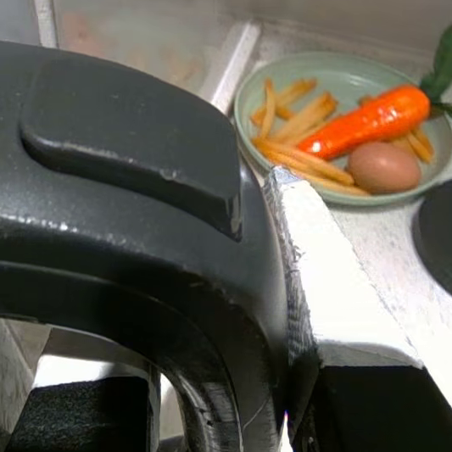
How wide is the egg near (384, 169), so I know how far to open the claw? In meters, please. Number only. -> 0.056
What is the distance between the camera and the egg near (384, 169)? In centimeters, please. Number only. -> 45.0
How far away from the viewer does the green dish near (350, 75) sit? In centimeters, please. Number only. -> 55.8
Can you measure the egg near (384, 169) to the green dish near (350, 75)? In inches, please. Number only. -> 5.9
